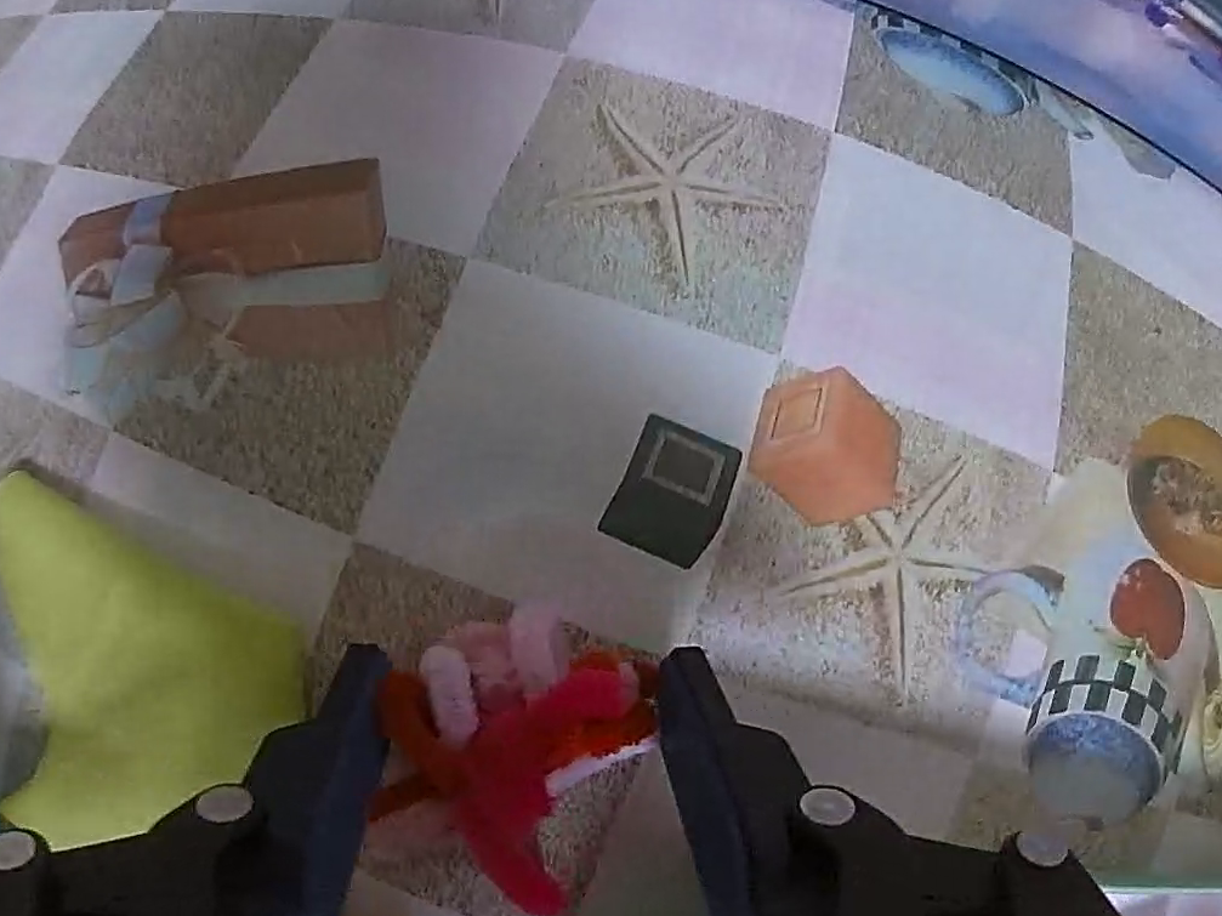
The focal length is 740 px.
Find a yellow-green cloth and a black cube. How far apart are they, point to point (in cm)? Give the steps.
Yellow-green cloth: pixel (142, 655), depth ≈ 13.5 cm
Black cube: pixel (668, 494), depth ≈ 13.7 cm
Gap in the image plane ≈ 11.0 cm
Depth gap = 13.7 - 13.5 = 0.2 cm
Distance = √(gap in the image plane² + depth gap²) = √(11.0² + 0.2²) = 11.0 cm
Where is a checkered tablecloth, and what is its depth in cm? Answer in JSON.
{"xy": [385, 100], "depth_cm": 16.5}
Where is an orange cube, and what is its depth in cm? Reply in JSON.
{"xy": [824, 443], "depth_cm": 13.6}
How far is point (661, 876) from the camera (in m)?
0.121
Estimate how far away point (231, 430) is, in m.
0.150
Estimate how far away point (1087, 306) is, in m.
0.135
